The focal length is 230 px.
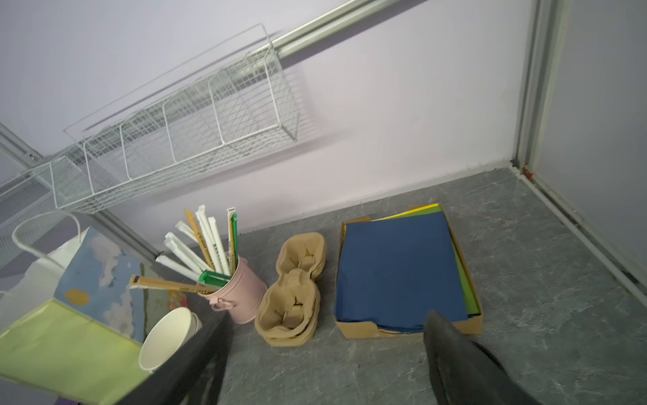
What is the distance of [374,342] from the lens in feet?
1.207

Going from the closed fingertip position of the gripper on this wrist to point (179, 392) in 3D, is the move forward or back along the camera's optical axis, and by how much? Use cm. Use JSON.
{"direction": "back", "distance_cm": 3.0}

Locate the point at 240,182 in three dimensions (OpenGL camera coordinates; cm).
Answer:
(-24.8, 3.5, -65.3)

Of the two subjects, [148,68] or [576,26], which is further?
[148,68]

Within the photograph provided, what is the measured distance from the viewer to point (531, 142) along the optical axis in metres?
0.501

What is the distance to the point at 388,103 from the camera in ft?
1.650

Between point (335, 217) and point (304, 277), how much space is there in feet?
0.675

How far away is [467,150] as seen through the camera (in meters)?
0.554

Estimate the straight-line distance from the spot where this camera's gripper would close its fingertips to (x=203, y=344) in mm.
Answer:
44

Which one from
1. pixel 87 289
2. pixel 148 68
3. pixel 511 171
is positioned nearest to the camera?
pixel 87 289

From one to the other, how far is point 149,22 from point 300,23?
27.7cm

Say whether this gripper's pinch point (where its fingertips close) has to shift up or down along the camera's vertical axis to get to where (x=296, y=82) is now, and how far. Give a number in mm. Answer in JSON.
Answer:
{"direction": "up", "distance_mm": 275}

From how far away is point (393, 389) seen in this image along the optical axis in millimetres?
318

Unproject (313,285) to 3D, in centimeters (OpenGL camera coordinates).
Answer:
(-2.4, -15.2, -41.0)

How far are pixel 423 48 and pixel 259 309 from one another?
1.809 ft

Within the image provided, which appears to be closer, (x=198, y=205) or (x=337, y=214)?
(x=337, y=214)

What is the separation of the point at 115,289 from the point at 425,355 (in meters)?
0.522

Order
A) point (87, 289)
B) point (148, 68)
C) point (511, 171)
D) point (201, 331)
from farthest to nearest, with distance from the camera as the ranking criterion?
point (511, 171) → point (148, 68) → point (87, 289) → point (201, 331)

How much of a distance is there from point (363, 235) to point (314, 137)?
0.253 meters

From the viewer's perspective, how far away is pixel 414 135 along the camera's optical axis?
54.1 centimetres

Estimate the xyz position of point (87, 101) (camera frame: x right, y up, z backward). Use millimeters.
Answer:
(-533, 195, -504)

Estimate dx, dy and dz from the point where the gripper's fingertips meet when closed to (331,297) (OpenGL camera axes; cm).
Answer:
(1.0, -14.0, -35.9)

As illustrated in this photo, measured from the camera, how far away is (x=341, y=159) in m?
0.589

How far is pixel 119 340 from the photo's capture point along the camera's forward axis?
36.7 centimetres

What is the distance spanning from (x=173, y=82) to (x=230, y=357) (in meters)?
0.533

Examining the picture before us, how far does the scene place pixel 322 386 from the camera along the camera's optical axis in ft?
1.154

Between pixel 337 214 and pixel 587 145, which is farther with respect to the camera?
pixel 337 214
